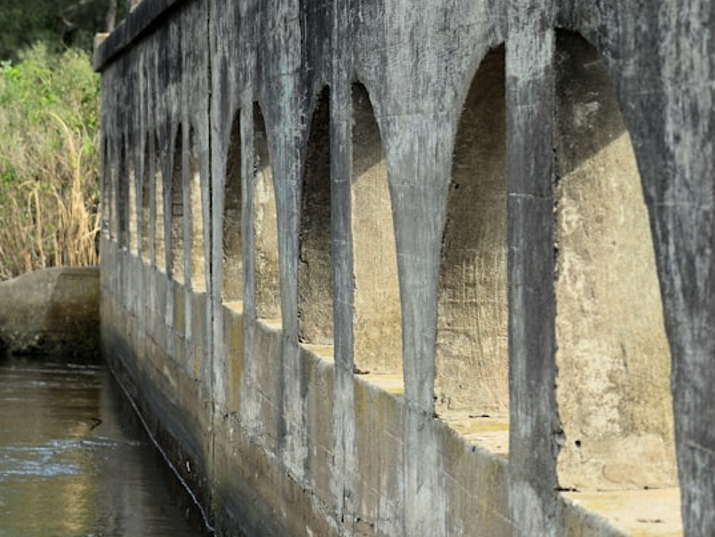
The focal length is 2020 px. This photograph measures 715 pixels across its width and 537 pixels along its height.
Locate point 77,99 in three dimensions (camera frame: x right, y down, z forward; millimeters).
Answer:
(-3428, -2074, 24835)

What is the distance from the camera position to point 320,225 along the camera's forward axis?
28.3ft

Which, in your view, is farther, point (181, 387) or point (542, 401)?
point (181, 387)

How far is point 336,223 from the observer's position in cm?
785

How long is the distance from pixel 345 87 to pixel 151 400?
8188mm

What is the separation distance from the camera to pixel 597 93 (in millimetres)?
4915

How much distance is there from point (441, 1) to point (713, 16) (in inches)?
92.9

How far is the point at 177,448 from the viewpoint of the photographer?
43.7 feet

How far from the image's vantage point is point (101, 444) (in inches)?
573

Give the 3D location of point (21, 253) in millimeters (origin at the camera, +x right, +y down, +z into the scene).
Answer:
(-3696, -162, 22344)

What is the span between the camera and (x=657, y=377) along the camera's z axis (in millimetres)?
4966

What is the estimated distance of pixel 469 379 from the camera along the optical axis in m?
6.10

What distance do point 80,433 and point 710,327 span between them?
11646 millimetres

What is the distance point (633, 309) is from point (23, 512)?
718 centimetres

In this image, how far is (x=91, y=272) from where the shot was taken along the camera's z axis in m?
21.5

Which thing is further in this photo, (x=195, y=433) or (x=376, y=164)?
(x=195, y=433)

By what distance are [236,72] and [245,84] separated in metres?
0.39

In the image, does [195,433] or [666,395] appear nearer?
[666,395]

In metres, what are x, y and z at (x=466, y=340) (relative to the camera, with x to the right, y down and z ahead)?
(0.33, 0.22, 6.09)

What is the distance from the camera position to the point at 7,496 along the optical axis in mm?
12122

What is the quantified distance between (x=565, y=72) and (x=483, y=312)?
4.60 feet

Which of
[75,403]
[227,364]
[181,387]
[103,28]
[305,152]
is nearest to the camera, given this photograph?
[305,152]

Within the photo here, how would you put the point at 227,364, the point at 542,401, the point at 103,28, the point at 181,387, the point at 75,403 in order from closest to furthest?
the point at 542,401 → the point at 227,364 → the point at 181,387 → the point at 75,403 → the point at 103,28
